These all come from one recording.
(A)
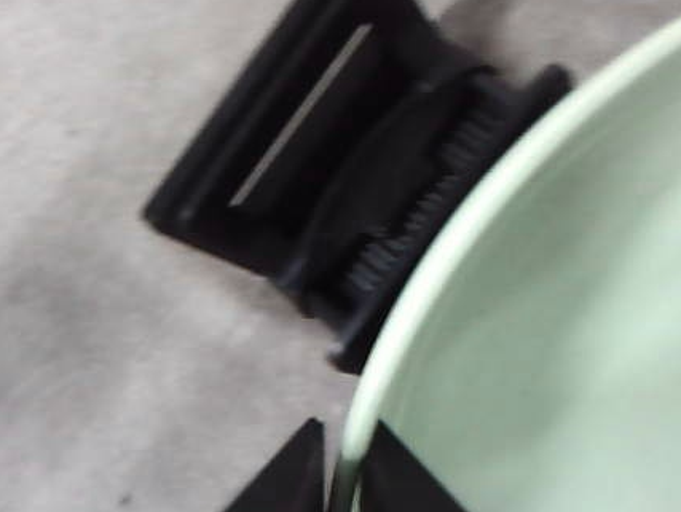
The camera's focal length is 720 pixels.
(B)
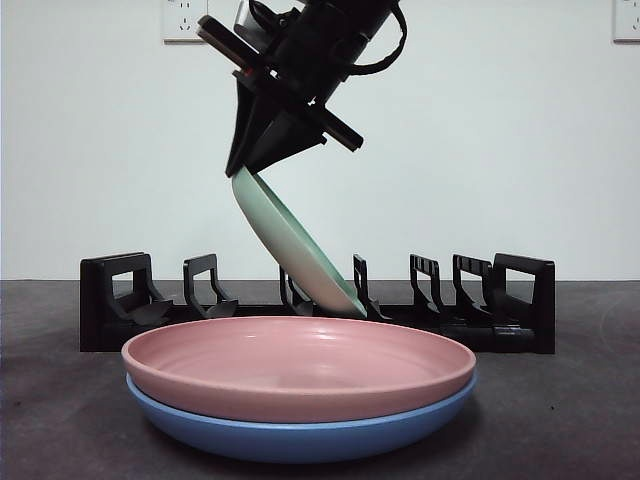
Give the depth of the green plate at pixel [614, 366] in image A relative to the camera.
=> ~153 mm.
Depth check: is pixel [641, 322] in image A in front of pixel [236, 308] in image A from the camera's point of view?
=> Yes.
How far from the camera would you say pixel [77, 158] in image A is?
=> ~356 mm.
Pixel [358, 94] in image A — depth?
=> ~256 mm.
